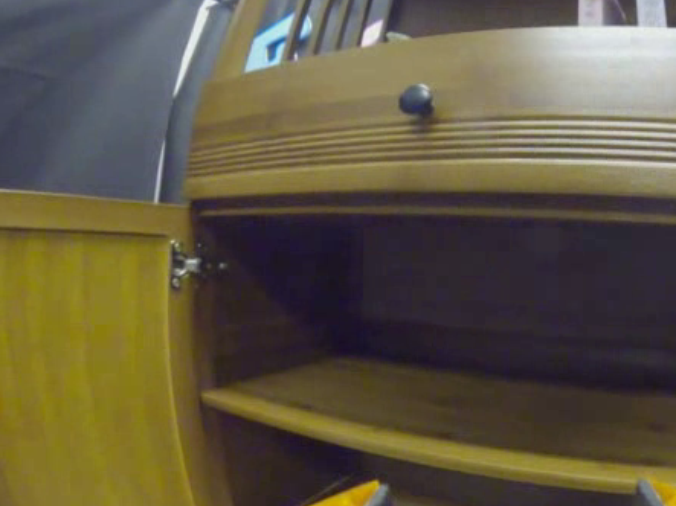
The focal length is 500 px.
The inner shelf at pixel x=478, y=418: more than 20cm from the lens or not? yes
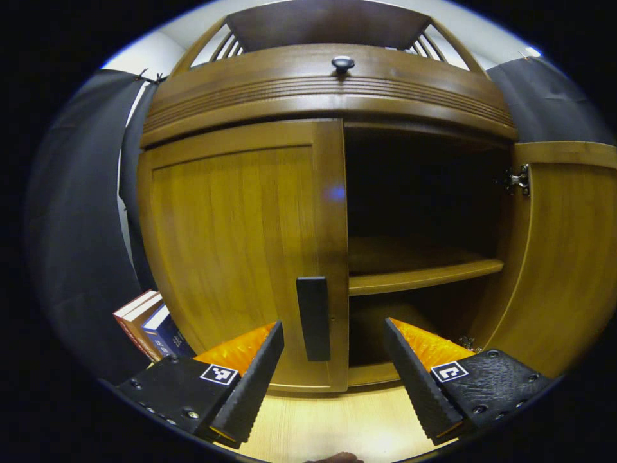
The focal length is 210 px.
The point at x=256, y=257: more than 50cm from the lens or not? no
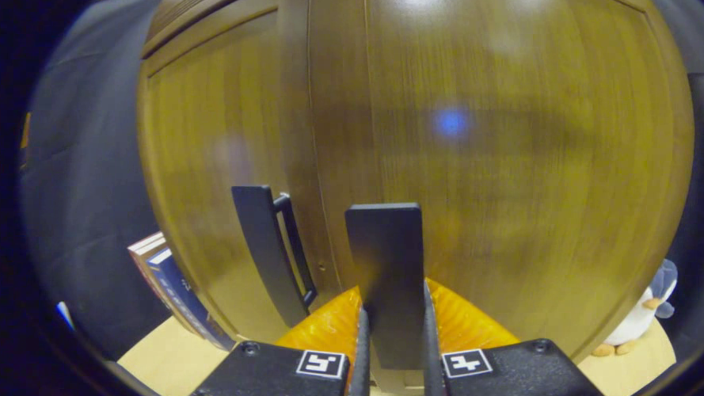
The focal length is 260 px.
The point at x=409, y=271: more than 6cm from the lens or not? yes
